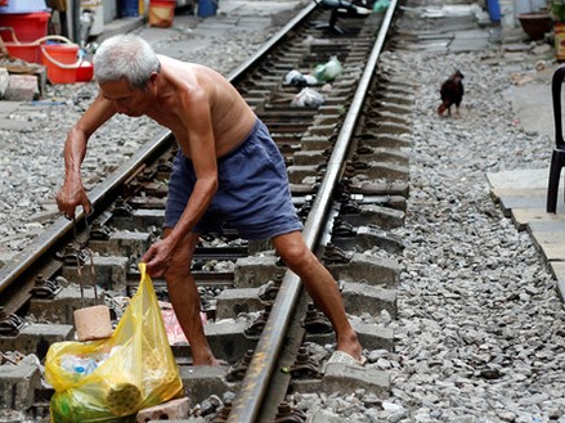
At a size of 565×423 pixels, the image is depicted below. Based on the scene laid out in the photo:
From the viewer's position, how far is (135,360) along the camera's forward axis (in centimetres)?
582

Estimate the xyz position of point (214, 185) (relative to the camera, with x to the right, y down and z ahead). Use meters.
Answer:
(-0.27, -0.10, 5.96)

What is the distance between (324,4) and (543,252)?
49.6 ft

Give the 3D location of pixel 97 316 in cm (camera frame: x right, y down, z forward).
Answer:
(-74, 42, 599)

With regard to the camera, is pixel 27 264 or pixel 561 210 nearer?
pixel 27 264

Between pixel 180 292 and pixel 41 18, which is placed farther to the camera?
pixel 41 18

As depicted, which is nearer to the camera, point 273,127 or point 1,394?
point 1,394

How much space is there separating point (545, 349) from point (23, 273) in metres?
2.61

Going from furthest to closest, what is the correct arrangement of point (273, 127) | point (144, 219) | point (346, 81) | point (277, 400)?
point (346, 81), point (273, 127), point (144, 219), point (277, 400)

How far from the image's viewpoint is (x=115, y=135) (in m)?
13.6

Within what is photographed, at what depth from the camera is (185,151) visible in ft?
20.3

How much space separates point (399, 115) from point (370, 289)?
22.5 feet

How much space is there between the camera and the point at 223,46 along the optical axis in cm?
2160

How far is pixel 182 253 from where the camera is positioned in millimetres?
6301

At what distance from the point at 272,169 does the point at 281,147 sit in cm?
571

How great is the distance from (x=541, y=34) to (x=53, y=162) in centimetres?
1010

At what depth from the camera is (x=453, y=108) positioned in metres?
15.2

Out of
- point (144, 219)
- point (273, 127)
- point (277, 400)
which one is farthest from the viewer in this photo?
point (273, 127)

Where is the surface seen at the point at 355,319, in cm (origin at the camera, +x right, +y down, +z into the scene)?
(35, 52, 722)

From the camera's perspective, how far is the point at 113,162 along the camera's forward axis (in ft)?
38.7

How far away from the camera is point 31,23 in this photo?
18.3 metres

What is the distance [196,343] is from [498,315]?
1.87m

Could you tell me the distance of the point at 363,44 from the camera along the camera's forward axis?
20.7 meters
